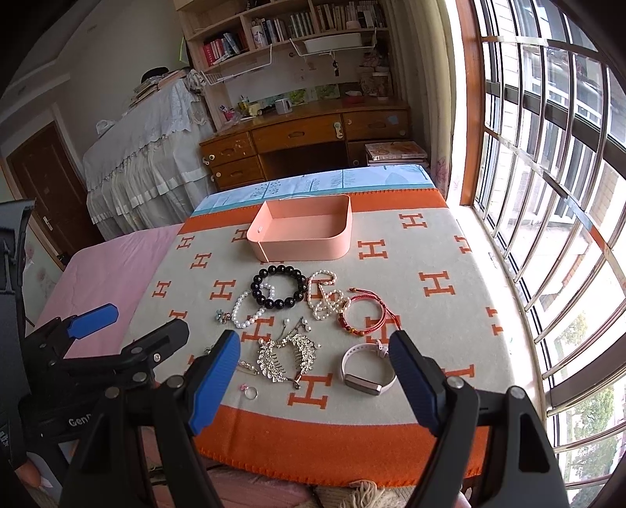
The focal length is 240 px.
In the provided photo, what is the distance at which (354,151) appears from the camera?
3.729 ft

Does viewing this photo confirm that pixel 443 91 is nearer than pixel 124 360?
No

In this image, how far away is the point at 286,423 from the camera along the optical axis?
23.3 cm

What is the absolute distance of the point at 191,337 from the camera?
1.129 feet

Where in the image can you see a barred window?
(548,176)

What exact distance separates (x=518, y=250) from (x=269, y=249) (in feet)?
2.82

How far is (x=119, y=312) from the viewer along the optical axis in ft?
2.02

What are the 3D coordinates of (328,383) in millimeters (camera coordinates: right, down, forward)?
(18, 134, 259)

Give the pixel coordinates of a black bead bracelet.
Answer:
(279,286)

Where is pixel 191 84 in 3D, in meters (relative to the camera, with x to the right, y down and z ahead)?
(-0.770, -1.163, 1.018)

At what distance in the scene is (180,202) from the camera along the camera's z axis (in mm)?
1391

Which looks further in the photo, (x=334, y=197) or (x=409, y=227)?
(x=334, y=197)

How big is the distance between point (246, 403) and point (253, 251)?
26.0 cm

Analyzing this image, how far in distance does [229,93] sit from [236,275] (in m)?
1.68

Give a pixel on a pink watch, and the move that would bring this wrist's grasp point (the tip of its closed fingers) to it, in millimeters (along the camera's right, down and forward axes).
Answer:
(366, 369), offset (61, 82, 131)

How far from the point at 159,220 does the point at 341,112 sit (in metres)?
1.43

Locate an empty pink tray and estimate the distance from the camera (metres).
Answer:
(301, 244), 0.376 metres

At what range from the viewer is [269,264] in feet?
1.37

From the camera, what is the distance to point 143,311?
0.41 metres

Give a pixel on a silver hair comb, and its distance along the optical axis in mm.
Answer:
(288, 354), 296 mm

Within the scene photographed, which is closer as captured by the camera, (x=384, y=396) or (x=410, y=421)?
(x=410, y=421)

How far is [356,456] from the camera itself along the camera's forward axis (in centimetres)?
19.3

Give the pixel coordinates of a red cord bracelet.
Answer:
[362,313]
